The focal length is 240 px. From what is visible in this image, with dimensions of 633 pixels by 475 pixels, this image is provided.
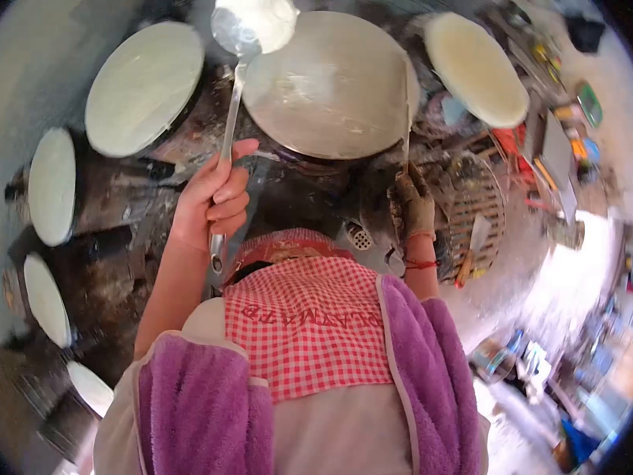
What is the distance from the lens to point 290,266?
1.160 ft

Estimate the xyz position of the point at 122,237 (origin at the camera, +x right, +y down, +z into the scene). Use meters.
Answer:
(-0.860, 0.004, 0.827)

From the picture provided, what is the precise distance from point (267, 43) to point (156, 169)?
32.70 inches

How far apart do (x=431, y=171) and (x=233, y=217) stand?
506mm

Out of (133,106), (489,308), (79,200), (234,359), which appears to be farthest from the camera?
(489,308)

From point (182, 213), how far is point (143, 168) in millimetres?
748

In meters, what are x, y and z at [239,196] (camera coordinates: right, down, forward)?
(-0.084, -0.045, 0.254)

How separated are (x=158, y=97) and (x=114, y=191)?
1.477ft

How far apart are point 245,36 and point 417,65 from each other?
637 millimetres

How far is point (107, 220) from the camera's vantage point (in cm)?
63.0

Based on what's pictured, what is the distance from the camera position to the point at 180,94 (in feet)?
1.304

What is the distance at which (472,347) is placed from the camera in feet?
5.511

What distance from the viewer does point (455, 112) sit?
574 mm

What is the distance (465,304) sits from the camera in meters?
1.522

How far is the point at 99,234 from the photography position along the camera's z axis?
26.80 inches

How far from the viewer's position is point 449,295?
149.1 cm

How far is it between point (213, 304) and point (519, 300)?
2.580 meters

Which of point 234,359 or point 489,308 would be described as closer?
point 234,359

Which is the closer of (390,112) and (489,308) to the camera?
(390,112)

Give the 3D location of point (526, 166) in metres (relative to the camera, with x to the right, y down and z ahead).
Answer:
(1.235, -0.402, 0.975)

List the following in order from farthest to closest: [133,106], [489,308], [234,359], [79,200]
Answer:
1. [489,308]
2. [79,200]
3. [133,106]
4. [234,359]

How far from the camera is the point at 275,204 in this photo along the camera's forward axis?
1.231 m
